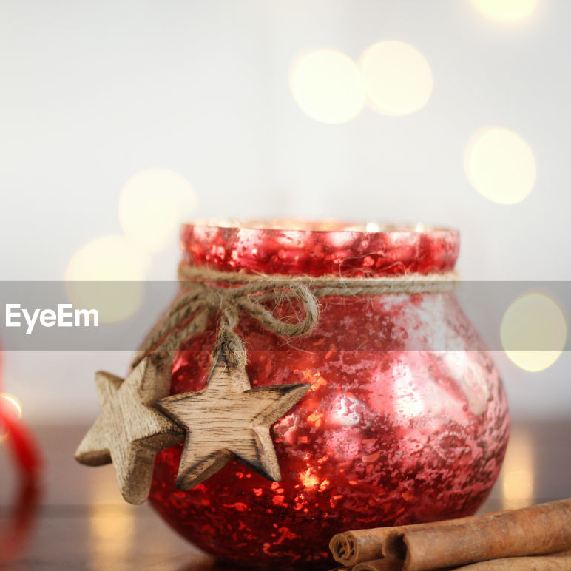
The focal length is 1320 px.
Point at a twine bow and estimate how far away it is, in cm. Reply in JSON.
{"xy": [262, 305], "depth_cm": 35.8}
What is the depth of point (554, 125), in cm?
61.1
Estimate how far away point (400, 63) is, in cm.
60.7
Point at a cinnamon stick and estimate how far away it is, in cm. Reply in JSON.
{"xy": [376, 541], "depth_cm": 34.0}
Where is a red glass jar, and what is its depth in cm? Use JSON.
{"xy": [353, 401], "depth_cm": 34.4}
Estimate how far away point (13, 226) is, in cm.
61.7
